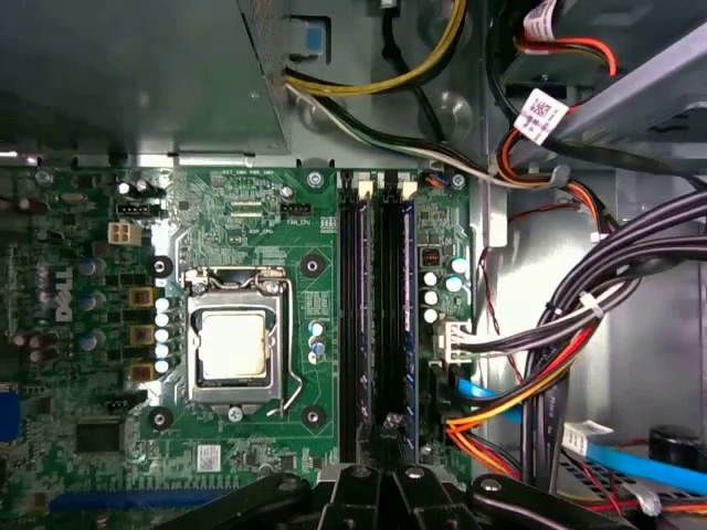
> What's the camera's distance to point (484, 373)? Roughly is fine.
Roughly 23 cm from the viewpoint.
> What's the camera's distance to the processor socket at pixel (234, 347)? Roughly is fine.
Roughly 21 cm from the viewpoint.
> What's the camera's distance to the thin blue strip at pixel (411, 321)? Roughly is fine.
Roughly 20 cm from the viewpoint.
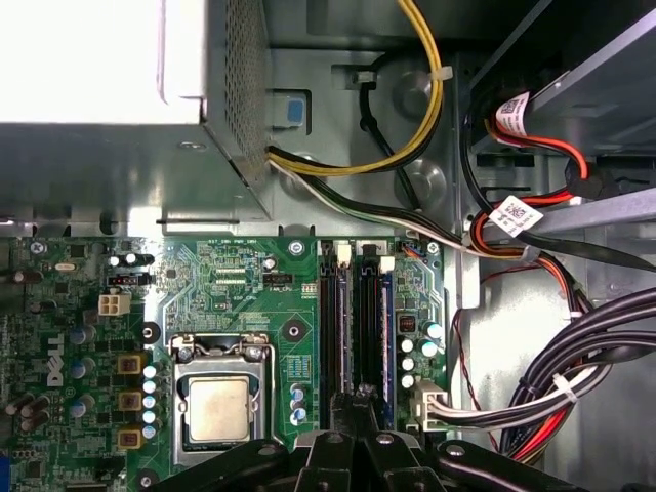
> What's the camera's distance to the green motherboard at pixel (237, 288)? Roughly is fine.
Roughly 21 cm from the viewpoint.
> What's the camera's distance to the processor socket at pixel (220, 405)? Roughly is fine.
Roughly 20 cm from the viewpoint.
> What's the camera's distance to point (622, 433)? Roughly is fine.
Roughly 24 cm from the viewpoint.
